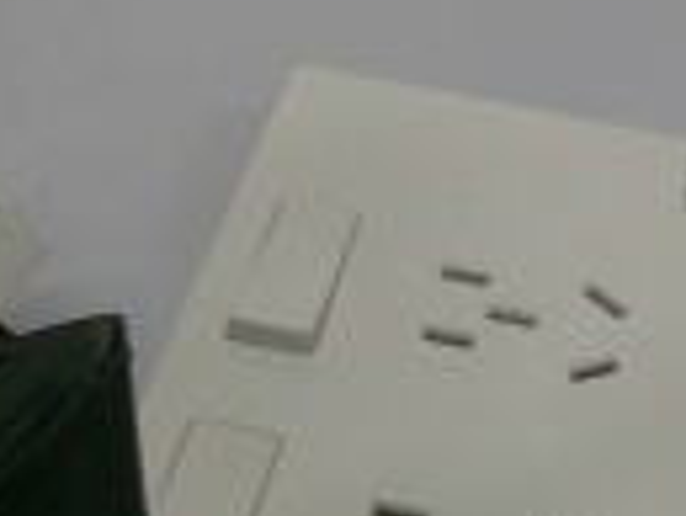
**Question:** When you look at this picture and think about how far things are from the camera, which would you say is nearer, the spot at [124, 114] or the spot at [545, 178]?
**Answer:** the spot at [545, 178]

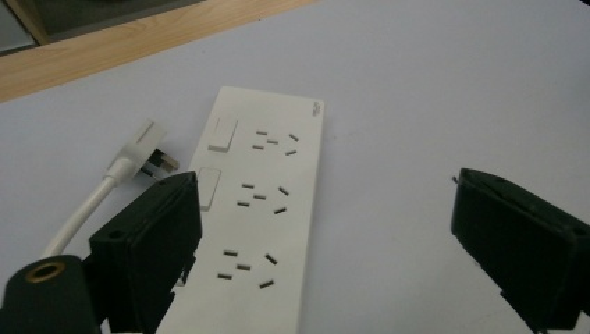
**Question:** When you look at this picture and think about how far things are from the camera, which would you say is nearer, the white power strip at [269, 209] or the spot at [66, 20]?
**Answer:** the white power strip at [269, 209]

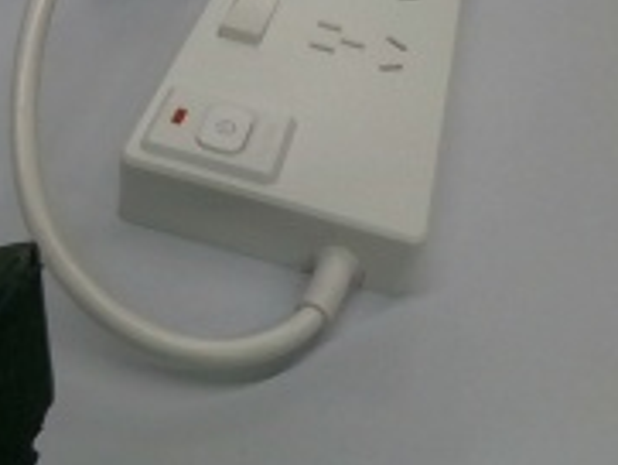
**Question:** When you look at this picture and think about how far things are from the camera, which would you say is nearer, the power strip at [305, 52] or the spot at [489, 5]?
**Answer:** the power strip at [305, 52]

